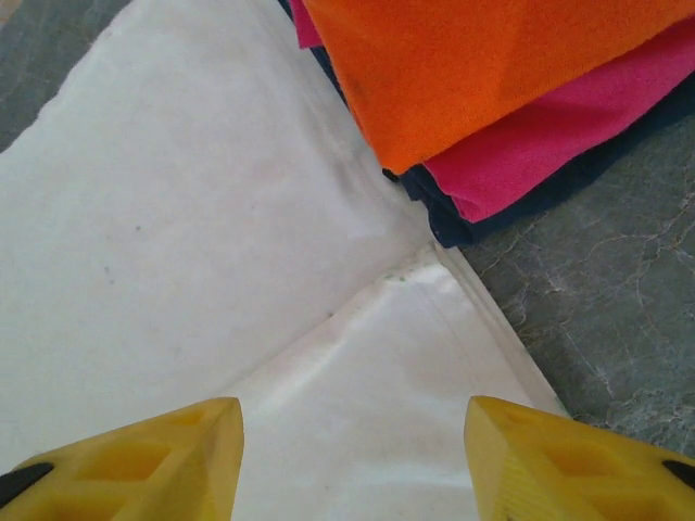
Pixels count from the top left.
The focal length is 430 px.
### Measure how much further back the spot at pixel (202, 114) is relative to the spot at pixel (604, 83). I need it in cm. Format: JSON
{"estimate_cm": 11.8}

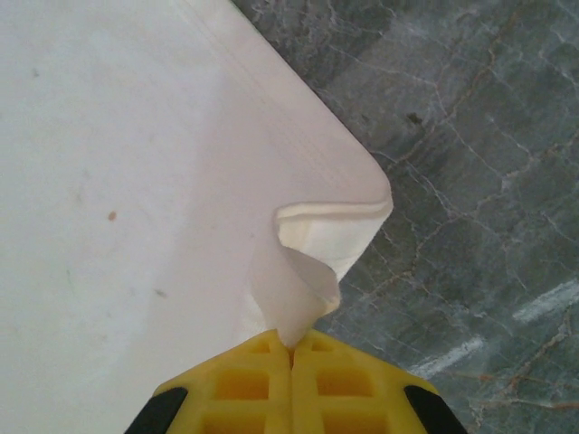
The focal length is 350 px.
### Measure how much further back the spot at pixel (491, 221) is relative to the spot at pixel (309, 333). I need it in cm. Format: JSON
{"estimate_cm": 4.2}

